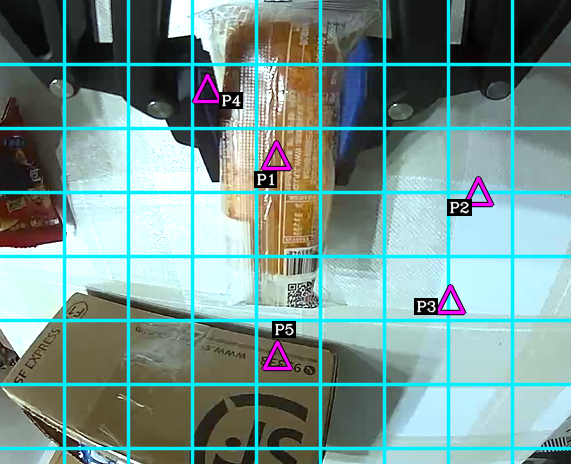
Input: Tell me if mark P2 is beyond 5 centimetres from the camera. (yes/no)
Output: Yes
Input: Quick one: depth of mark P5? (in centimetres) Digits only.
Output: 17.1
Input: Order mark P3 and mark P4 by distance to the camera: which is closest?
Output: mark P4
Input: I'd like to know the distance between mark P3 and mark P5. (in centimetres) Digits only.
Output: 9.5
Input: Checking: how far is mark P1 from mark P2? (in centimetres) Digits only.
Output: 8.3
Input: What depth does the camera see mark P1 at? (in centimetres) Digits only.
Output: 9.6
